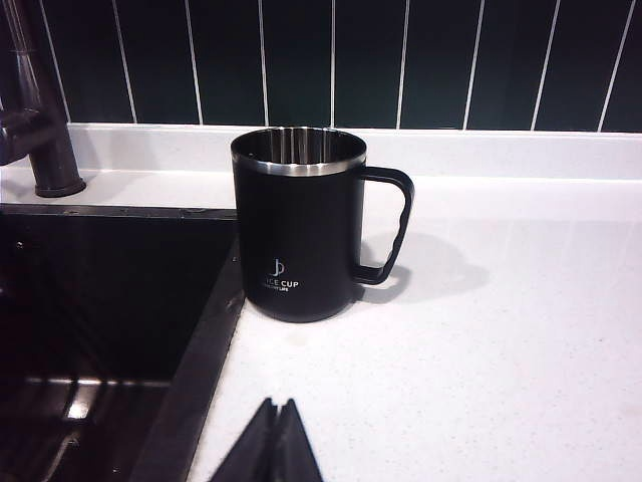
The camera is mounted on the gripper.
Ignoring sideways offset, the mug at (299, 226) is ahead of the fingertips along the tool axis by 17 centimeters.
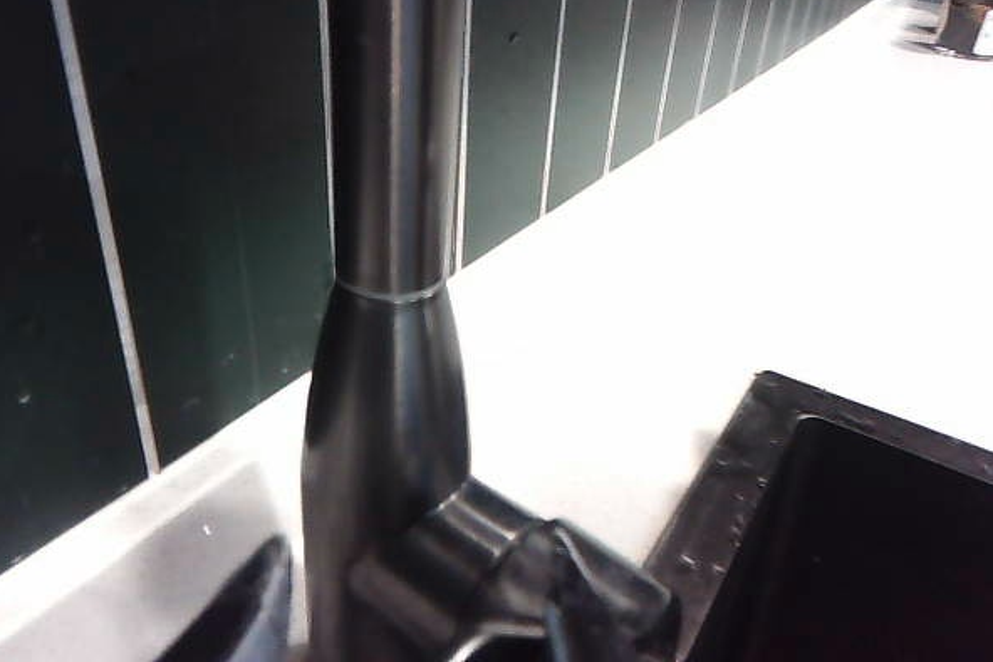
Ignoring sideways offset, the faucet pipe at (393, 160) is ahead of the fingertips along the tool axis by 7 centimeters.
